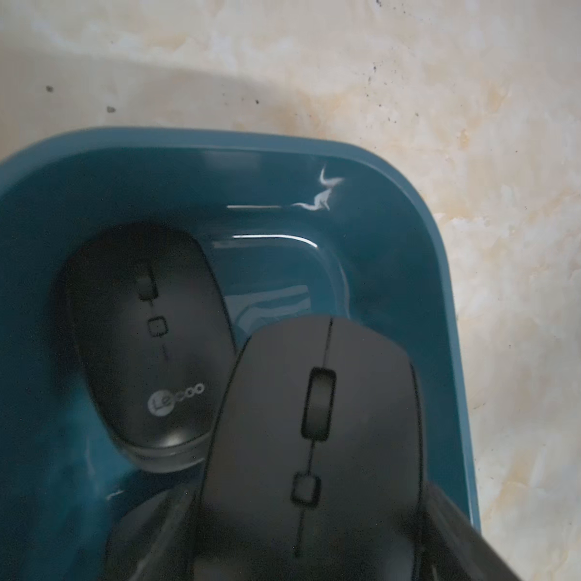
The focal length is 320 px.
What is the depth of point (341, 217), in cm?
15.1
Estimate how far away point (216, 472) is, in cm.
7.1
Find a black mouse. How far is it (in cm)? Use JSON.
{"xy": [148, 317], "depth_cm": 12.0}
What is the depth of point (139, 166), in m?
0.10
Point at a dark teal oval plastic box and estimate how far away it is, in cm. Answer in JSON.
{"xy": [313, 228], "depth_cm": 16.6}
